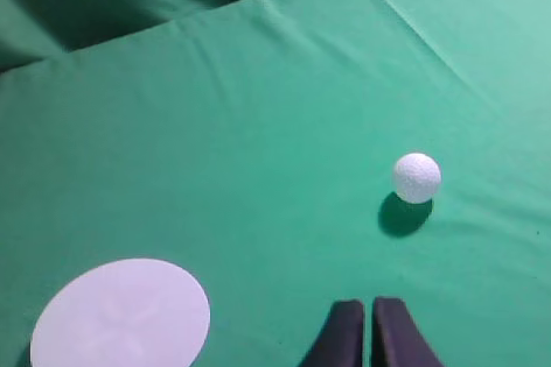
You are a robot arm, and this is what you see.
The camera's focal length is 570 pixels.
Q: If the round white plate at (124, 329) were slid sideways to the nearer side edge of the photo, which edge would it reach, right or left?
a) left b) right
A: a
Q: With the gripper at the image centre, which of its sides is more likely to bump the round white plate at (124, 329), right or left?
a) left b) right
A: a
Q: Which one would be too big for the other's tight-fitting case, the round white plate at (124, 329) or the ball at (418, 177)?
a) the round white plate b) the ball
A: a
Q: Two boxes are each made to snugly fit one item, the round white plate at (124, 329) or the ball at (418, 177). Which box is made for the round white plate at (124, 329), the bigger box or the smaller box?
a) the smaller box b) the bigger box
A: b
